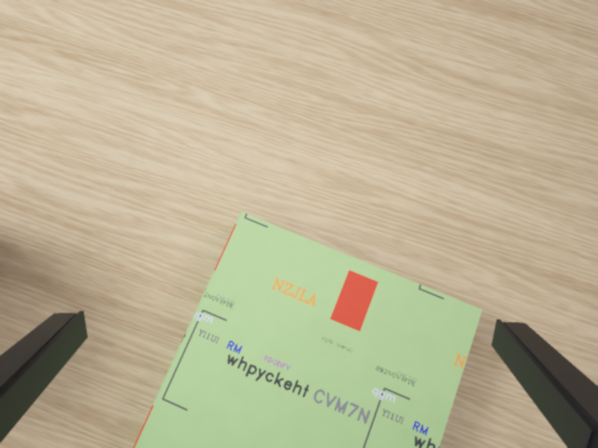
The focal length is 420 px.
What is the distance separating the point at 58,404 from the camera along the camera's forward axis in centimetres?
21.5

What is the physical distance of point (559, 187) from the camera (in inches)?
9.48

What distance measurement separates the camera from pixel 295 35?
0.858ft

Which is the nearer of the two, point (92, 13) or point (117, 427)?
point (117, 427)

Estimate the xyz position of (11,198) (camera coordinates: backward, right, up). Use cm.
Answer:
(-23.9, -16.4, 1.5)

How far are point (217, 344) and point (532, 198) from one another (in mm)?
191

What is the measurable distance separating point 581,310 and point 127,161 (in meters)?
0.266

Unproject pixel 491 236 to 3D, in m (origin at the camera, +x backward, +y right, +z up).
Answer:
(-0.235, 0.108, -0.007)

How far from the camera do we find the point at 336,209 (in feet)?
0.780

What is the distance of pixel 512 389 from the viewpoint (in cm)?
21.7

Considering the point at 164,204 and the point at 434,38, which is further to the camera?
the point at 434,38

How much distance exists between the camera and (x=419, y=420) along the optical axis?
194mm

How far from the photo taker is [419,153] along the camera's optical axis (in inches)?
9.64

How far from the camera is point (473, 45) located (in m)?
0.260

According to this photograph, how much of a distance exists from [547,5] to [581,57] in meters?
0.041

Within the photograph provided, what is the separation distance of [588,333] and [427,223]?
0.102 metres

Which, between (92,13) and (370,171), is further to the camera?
(92,13)
